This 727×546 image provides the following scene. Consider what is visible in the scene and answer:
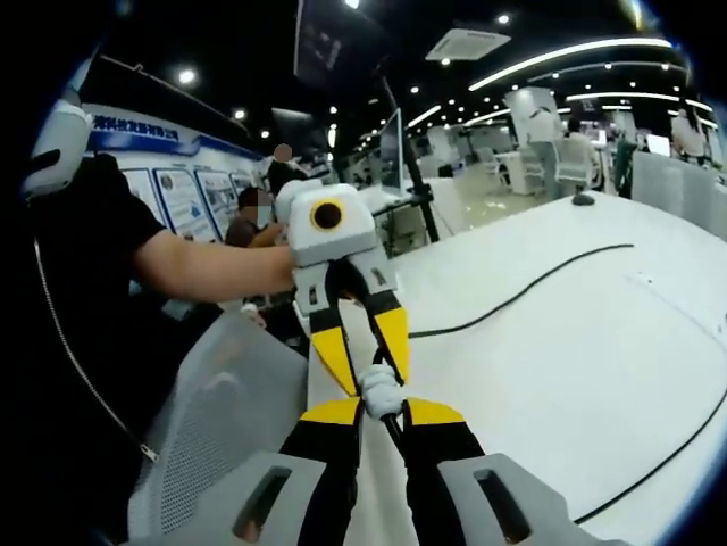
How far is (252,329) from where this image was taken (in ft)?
1.138

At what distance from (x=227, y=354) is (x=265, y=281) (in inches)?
4.55

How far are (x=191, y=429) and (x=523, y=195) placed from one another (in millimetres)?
4250

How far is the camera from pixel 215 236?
2.127 metres

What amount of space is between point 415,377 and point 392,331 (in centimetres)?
17.4

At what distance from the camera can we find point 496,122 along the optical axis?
12.740 feet

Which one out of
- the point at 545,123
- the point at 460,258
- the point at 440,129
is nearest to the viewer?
the point at 460,258

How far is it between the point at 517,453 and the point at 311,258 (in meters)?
0.264

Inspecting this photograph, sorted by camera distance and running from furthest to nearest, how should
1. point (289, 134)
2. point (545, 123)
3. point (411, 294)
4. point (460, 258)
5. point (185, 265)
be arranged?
point (545, 123) → point (289, 134) → point (460, 258) → point (411, 294) → point (185, 265)

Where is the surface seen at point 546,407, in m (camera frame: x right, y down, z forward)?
(0.179, 0.128, 0.173)

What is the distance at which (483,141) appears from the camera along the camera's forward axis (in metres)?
4.163

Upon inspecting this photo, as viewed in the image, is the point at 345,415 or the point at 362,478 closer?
the point at 345,415

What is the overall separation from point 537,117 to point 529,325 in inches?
138.13

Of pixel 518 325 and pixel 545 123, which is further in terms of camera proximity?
pixel 545 123

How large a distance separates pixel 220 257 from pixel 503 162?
4.342 m

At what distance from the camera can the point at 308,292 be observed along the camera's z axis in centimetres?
18.6

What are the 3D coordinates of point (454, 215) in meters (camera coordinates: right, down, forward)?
(0.754, -0.609, 2.052)

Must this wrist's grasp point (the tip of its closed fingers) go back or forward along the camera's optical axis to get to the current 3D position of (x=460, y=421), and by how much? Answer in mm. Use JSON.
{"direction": "back", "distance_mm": 50}

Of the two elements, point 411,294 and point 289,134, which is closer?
point 411,294

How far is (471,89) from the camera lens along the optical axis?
346.9 centimetres

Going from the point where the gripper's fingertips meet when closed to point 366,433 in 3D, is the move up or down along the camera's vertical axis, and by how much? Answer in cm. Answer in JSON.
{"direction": "down", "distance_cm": 10.8}

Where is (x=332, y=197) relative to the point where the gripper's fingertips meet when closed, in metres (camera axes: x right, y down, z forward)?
(-0.036, -0.129, 0.057)

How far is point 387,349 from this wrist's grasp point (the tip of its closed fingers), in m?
0.026

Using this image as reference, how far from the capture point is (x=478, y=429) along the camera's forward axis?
191 millimetres

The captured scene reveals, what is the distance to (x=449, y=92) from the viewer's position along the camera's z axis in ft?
11.640

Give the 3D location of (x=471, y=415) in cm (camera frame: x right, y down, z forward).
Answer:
(10.4, 13.9, 20.9)

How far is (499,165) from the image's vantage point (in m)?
3.472
